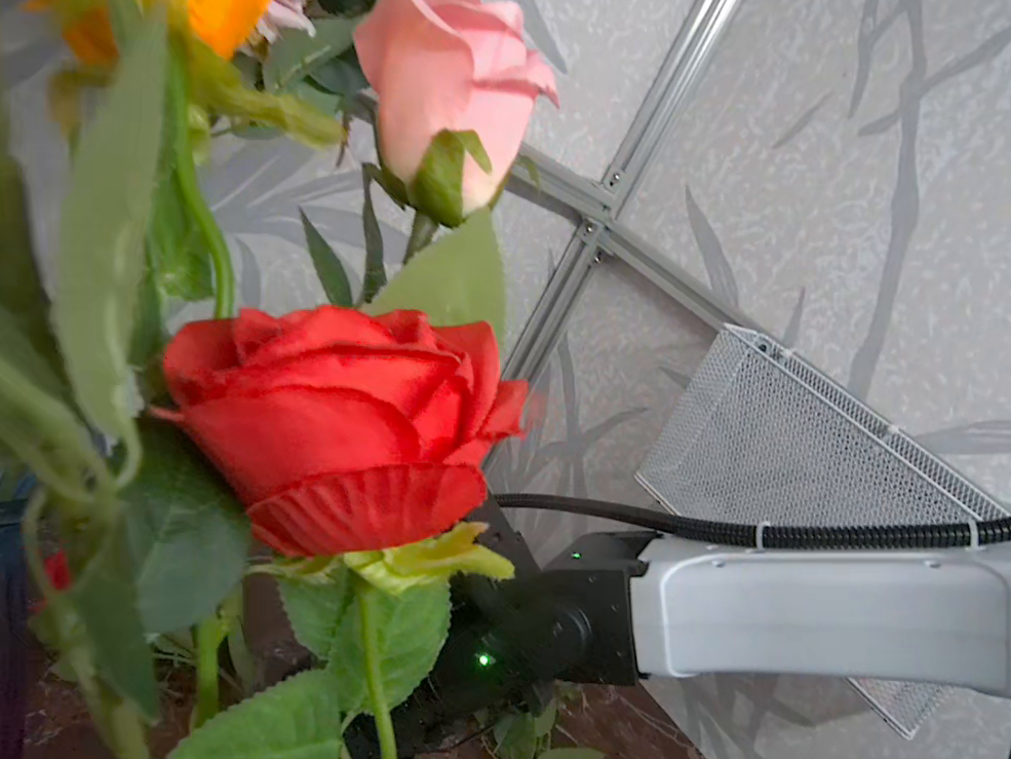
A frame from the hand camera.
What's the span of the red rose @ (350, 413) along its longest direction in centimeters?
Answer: Approx. 7.0 cm
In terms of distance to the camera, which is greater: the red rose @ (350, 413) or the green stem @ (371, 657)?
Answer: The green stem
